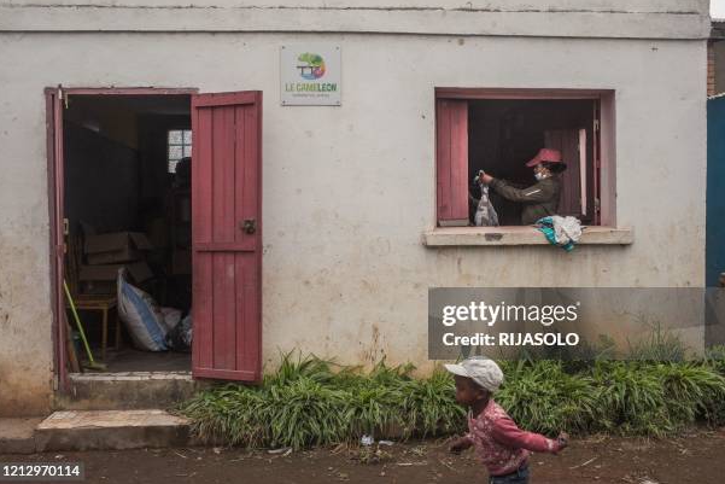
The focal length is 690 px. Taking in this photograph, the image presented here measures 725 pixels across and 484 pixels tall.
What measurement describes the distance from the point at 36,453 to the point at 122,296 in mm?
2002

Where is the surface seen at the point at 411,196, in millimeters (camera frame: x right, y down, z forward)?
(420, -389, 5871)

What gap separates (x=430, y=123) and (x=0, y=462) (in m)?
4.25

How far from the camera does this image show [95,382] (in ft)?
18.7

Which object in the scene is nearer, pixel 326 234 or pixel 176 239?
pixel 326 234

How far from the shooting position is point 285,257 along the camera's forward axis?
5.81 m

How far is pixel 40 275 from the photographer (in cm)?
566

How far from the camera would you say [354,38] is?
5798 mm

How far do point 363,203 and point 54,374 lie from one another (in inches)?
115

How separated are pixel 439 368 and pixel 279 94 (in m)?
2.67

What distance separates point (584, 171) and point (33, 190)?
16.0 feet

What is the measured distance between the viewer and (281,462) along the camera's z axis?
5092 mm

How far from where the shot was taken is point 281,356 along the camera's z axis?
5.84 m

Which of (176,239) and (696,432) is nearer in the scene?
(696,432)

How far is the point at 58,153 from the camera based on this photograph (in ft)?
18.4

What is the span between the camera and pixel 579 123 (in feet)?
21.6

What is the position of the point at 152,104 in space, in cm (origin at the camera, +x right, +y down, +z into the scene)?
(-271, -178, 893)

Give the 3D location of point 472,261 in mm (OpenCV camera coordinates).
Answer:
(941, 165, 5931)

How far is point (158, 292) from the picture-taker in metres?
9.17

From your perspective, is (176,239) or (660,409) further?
(176,239)

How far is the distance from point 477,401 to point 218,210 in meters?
3.02
